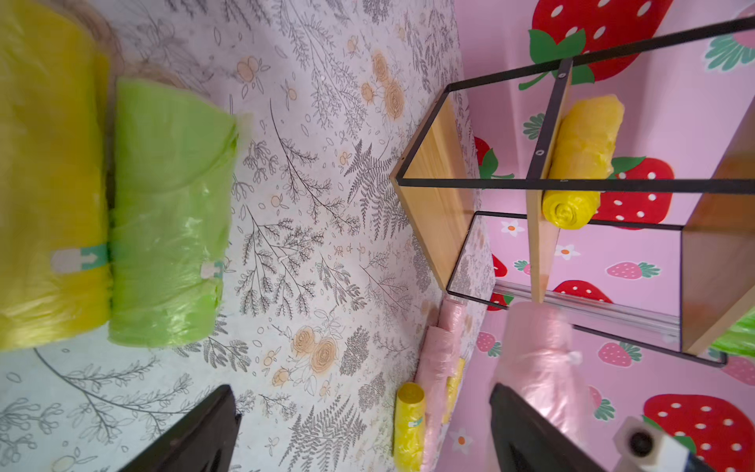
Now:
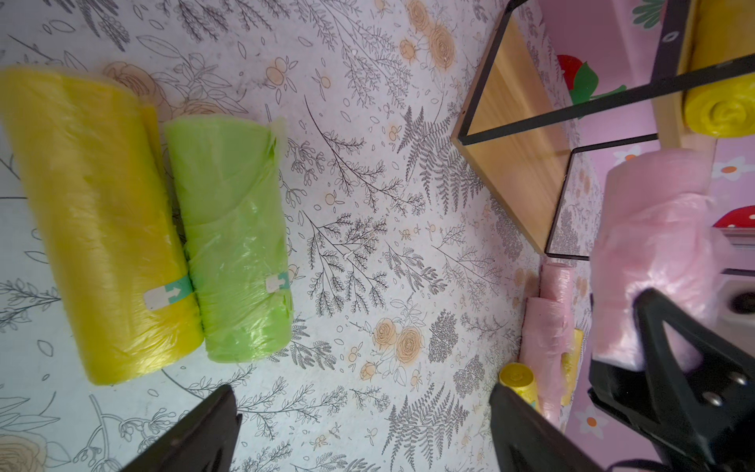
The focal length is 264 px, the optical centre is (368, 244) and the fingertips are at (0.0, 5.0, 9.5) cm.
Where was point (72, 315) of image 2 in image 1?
out of view
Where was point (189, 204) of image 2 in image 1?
[130, 169]
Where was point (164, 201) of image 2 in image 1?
[101, 158]
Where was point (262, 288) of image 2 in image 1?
[196, 273]
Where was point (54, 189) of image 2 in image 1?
out of view
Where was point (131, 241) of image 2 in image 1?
[52, 190]
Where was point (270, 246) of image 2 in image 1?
[214, 232]
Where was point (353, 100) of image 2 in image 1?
[314, 118]
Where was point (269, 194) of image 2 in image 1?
[223, 181]
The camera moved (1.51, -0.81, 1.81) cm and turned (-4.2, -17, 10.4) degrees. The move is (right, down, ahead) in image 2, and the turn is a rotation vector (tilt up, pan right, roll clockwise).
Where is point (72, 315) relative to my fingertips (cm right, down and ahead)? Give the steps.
Match in image 1: out of view, so can't triangulate
Depth ≈ 12.0 cm
Right of the camera ≈ -13.5 cm
Down from the camera ≈ 3.0 cm
From the fingertips = (right, down, depth) - fingertips = (-13.5, 3.0, 12.0) - (0.0, 5.0, 9.5) = (-13.5, -2.0, 2.5) cm
Would the fingertips close on that exact spot? no
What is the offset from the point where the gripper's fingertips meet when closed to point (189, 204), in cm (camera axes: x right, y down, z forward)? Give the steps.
Match in image 1: (130, 169)
Lens distortion: small
Without the rotation = (130, 169) rotated by (4.2, 17, -10.4) degrees = (233, 195)
Shift in x = 233 - 189 = 44 px
Pixels from centre = 233 - 368 = -135 px
Depth = (focal length × move right - pixels from centre × move ahead) / shift = (264 × 1.51 - (-135) × 1.81) / 44 = (398.64 - (-244.35)) / 44 = 642.99 / 44 = 14.6 cm
Right of the camera = (x - centre x) × depth / focal length = (189 - 368) × 14.6 / 264 = -9.9 cm
Down from the camera = (y - centre y) × depth / focal length = (204 - 244) × 14.6 / 264 = -2.2 cm
From the fingertips = (right, down, depth) - fingertips = (-9.9, -2.2, 14.6) - (0.0, 5.0, 9.5) = (-9.9, -7.2, 5.1) cm
Would the fingertips close on that exact spot? no
